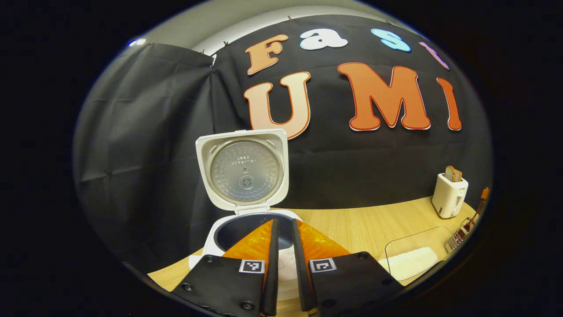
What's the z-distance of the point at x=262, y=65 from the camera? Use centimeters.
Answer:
56.8 centimeters
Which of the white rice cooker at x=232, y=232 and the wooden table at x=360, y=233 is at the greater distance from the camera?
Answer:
the wooden table
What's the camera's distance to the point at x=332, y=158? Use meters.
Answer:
0.514 meters
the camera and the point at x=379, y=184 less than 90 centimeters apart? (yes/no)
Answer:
yes
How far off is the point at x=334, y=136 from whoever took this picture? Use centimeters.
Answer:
48.5 centimeters
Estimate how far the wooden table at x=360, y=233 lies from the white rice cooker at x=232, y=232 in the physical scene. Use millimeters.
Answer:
435 millimeters
